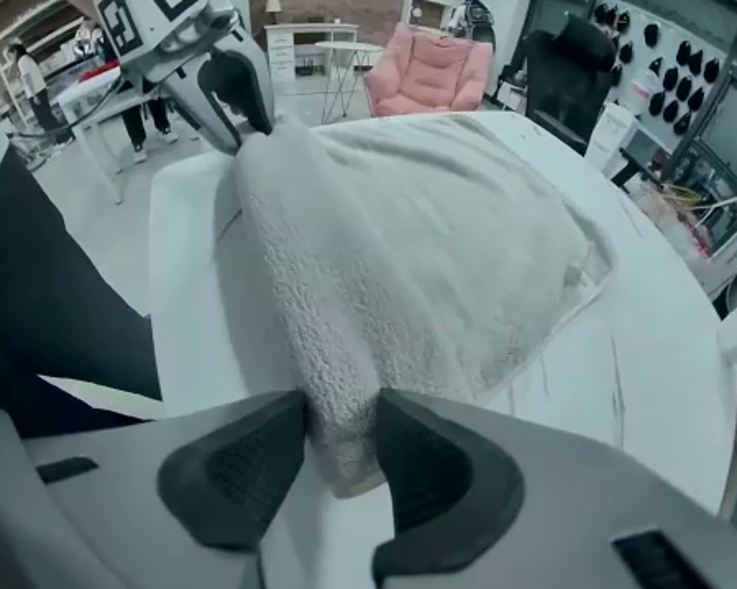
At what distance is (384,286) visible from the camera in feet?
0.427

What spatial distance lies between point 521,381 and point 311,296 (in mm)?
140

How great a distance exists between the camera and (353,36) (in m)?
2.274

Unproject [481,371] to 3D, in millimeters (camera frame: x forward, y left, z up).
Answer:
(143, -68, -47)

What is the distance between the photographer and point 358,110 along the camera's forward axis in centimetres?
206.5

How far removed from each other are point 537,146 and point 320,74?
3.813 m

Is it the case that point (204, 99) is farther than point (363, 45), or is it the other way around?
point (363, 45)

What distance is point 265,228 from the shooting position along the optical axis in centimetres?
13.4

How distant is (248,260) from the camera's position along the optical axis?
0.527ft

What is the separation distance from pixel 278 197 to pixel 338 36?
12.903 ft

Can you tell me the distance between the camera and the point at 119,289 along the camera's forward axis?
862 millimetres

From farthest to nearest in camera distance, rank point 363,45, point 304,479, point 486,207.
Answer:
1. point 363,45
2. point 486,207
3. point 304,479

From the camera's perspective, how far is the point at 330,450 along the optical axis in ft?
0.344

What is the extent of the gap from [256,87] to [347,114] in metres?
2.365

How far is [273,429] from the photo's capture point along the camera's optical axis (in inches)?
3.16

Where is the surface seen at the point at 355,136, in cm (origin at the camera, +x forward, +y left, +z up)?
(25.9, 1.3, 18.6)

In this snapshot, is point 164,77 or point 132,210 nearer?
point 164,77

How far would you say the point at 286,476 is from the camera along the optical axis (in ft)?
0.289

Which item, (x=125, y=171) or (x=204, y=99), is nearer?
(x=204, y=99)

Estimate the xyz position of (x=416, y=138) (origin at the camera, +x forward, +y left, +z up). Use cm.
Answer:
(28.1, -6.5, 19.8)

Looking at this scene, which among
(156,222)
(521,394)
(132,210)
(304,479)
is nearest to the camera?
(304,479)

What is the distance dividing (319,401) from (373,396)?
0.025 meters

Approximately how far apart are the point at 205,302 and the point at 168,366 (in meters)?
0.047
